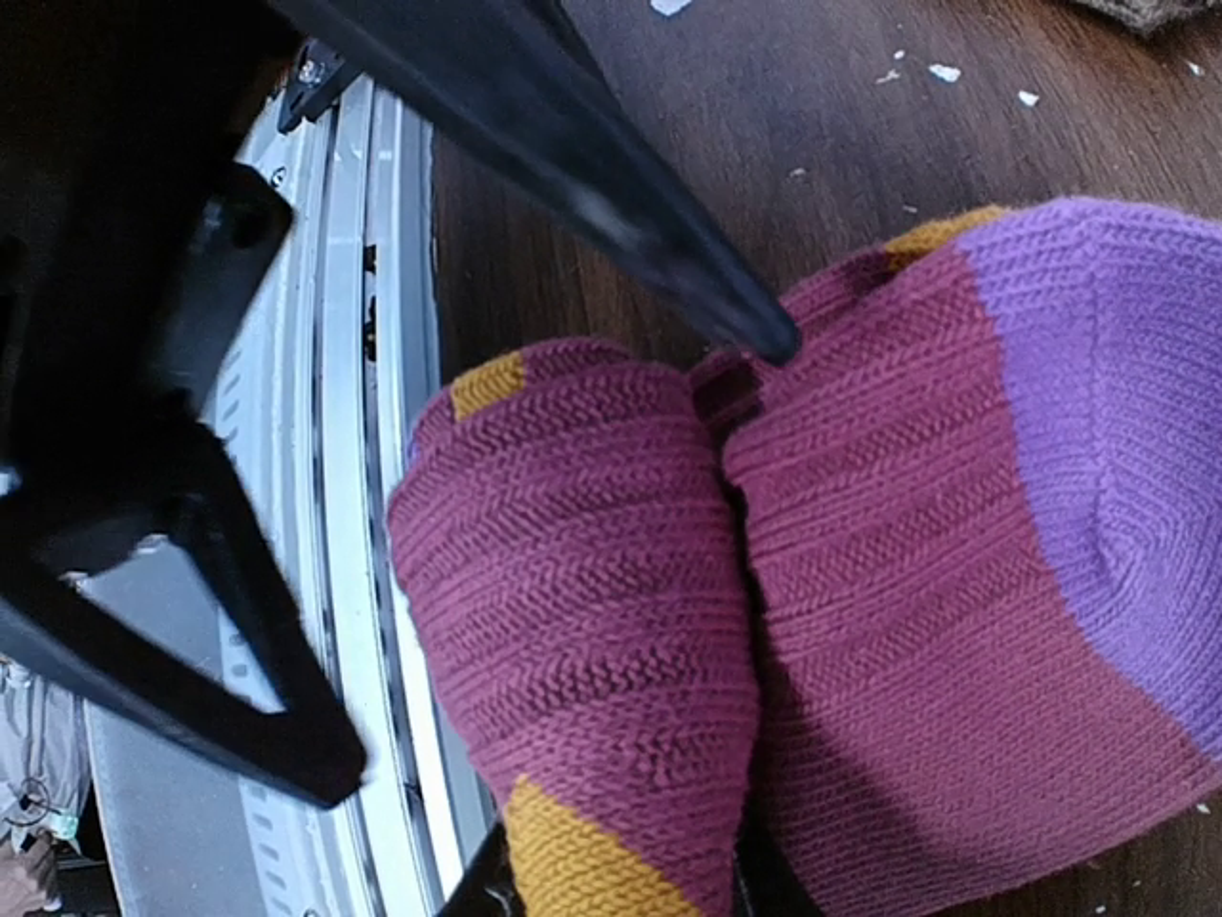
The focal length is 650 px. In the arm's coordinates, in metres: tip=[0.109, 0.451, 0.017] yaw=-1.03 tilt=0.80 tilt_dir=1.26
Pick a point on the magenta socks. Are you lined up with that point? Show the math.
Magenta socks: at (632, 574)
Where the gripper would land, going straight down: (670, 781)
Offset right in the picture: about 0.017 m, after correcting for the viewing angle (in raw pixels, the point is left of the landing spot)
Offset up in the picture: about 0.038 m
Picture right, in the arm's axes = (cos(yaw), sin(yaw)) = (cos(-1.03), sin(-1.03)) = (0.515, -0.857)
Picture up, in the arm's axes = (-sin(yaw), cos(yaw)) = (0.857, 0.515)
Move = offset right * picture right + offset up * picture up = 0.017 * (0.515, -0.857) + 0.038 * (0.857, 0.515) = (0.041, 0.005) m
Goal = tip + move = (0.109, 0.451) + (0.041, 0.005) = (0.150, 0.456) m
Distance to move = sqrt(0.041^2 + 0.005^2) = 0.041 m
Lined up (within 0.02 m)? 0.041 >= 0.02, so no
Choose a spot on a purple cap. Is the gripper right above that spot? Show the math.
Purple cap: at (1108, 421)
Where the gripper would land, going straight down: (670, 781)
Offset right in the picture: about 0.069 m
Offset up in the picture: about 0.051 m
Picture right, in the arm's axes = (cos(yaw), sin(yaw)) = (cos(-1.03), sin(-1.03)) = (0.515, -0.857)
Picture up, in the arm's axes = (-sin(yaw), cos(yaw)) = (0.857, 0.515)
Move = offset right * picture right + offset up * picture up = 0.069 * (0.515, -0.857) + 0.051 * (0.857, 0.515) = (0.079, -0.033) m
Goal = tip + move = (0.109, 0.451) + (0.079, -0.033) = (0.188, 0.418) m
Distance to move = sqrt(0.079^2 + (-0.033)^2) = 0.086 m
Lined up (within 0.02 m)? 0.086 >= 0.02, so no
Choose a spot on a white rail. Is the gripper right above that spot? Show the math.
White rail: at (344, 421)
Where the gripper would land, going straight down: (670, 781)
Offset right in the picture: about -0.103 m
Offset up in the picture: about 0.078 m
Picture right, in the arm's axes = (cos(yaw), sin(yaw)) = (cos(-1.03), sin(-1.03)) = (0.515, -0.857)
Picture up, in the arm's axes = (-sin(yaw), cos(yaw)) = (0.857, 0.515)
Move = offset right * picture right + offset up * picture up = -0.103 * (0.515, -0.857) + 0.078 * (0.857, 0.515) = (0.014, 0.128) m
Goal = tip + move = (0.109, 0.451) + (0.014, 0.128) = (0.123, 0.579) m
Distance to move = sqrt(0.014^2 + 0.128^2) = 0.129 m
Lined up (within 0.02 m)? 0.129 >= 0.02, so no
